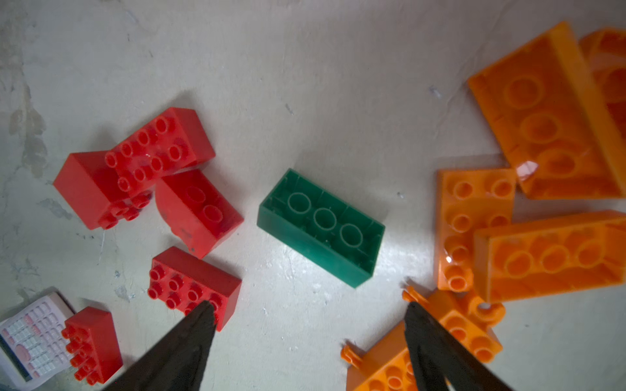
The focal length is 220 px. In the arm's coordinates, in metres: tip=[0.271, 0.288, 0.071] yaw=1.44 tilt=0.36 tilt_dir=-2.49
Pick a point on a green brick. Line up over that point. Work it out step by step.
Green brick: at (331, 232)
Spot straight below the gripper: (328, 255)
Gap right in the image ≈ 0.006 m
Gap up in the image ≈ 0.025 m
Image right, in the arm's axes = (cos(yaw), sin(yaw)) = (cos(1.44), sin(1.44)) = (0.130, 0.991)
Image up, in the arm's axes = (-sin(yaw), cos(yaw)) = (-0.991, 0.130)
Move = gap right · image right + gap up · image up = 0.006 · (0.130, 0.991) + 0.025 · (-0.991, 0.130) = (-0.024, 0.009) m
Target = tip + move = (0.271, 0.288) + (-0.024, 0.009) = (0.247, 0.297) m
Distance to move = √((-0.024)² + 0.009²) = 0.026 m
Lined up before the move (within 0.02 m)? 0.026 ≥ 0.02, so no
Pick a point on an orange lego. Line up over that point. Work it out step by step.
Orange lego: at (538, 95)
Spot straight below the gripper: (328, 255)
Gap right in the image ≈ 0.087 m
Gap up in the image ≈ 0.086 m
Image right, in the arm's axes = (cos(yaw), sin(yaw)) = (cos(1.44), sin(1.44)) = (0.130, 0.991)
Image up, in the arm's axes = (-sin(yaw), cos(yaw)) = (-0.991, 0.130)
Move = gap right · image right + gap up · image up = 0.087 · (0.130, 0.991) + 0.086 · (-0.991, 0.130) = (-0.074, 0.097) m
Target = tip + move = (0.271, 0.288) + (-0.074, 0.097) = (0.197, 0.385) m
Distance to move = √((-0.074)² + 0.097²) = 0.122 m
Lined up before the move (within 0.02 m)? 0.122 ≥ 0.02, so no
